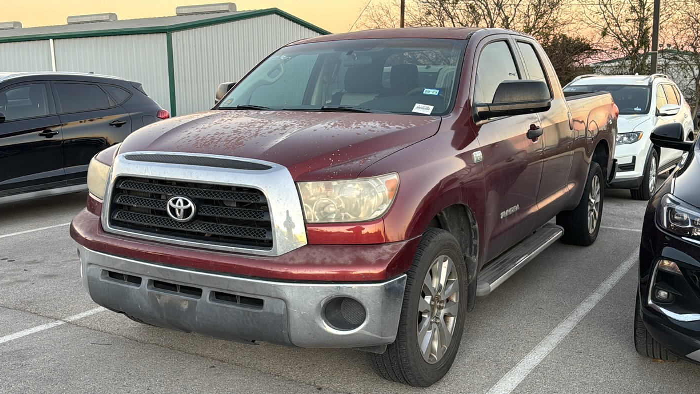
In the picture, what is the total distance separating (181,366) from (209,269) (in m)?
0.96

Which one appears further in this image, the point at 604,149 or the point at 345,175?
the point at 604,149

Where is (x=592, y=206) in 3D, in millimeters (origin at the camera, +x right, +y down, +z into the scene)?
(2357, 93, 6721)

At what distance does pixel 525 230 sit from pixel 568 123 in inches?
48.2

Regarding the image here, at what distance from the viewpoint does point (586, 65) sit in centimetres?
3317

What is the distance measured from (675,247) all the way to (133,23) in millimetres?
28195

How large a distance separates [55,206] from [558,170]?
6.70 m

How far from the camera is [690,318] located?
3.30 meters

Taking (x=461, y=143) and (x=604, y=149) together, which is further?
(x=604, y=149)

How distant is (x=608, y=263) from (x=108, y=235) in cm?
449

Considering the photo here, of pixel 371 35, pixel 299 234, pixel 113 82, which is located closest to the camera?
pixel 299 234

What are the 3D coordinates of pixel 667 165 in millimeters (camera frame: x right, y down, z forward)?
(4988, -495, 10903)

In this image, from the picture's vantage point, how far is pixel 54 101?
327 inches

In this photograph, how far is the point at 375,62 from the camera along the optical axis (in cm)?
458

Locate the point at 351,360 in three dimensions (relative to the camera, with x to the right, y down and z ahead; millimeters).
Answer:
(6, 938, 3954)

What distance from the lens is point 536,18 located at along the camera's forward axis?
3557 centimetres

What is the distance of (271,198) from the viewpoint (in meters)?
3.08

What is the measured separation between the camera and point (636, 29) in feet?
104

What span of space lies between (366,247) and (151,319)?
115 centimetres

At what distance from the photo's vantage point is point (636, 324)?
3.91 m

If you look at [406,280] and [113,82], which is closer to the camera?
[406,280]

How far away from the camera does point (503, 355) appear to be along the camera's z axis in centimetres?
406

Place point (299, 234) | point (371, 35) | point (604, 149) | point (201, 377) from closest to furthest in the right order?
point (299, 234), point (201, 377), point (371, 35), point (604, 149)
